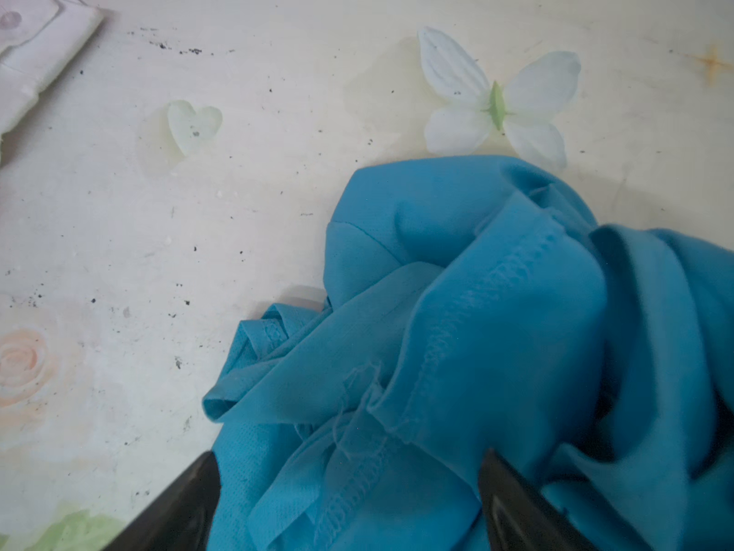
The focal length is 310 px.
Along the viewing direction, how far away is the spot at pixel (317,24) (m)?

0.204 metres.

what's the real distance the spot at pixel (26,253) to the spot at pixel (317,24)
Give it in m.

0.215 metres.

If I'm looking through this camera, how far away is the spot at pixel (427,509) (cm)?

11.3 centimetres.

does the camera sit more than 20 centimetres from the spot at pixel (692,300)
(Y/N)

N.

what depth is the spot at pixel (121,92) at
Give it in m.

0.185 metres.

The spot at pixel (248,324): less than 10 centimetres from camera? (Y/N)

N.

